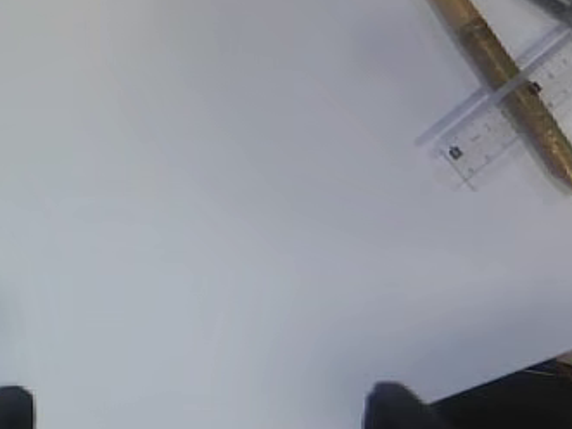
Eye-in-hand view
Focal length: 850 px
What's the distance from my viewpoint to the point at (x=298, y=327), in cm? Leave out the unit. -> 39.3
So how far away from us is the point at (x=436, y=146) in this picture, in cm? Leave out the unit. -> 41.8
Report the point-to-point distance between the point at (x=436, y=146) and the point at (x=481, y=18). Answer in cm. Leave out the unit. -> 6.5
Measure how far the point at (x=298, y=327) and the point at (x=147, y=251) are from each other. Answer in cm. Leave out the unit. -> 7.7
